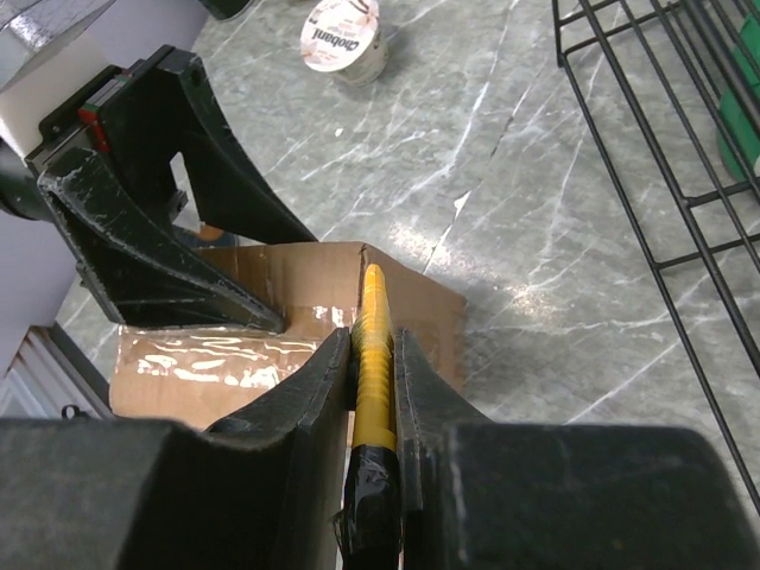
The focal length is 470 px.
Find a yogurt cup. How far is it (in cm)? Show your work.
Location: (344, 46)
Edges: (301, 42), (386, 42)
Span in pixels = 386 - 301 = 85 px
True span ≈ 9.2 cm
Distance = focal length * true span / span in pixels = 470 * 9.2 / 85 = 50.9 cm
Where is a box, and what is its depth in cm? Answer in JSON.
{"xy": [188, 374], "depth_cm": 26.0}
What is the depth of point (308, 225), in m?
0.526
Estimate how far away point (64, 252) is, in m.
0.706
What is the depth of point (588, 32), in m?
0.423
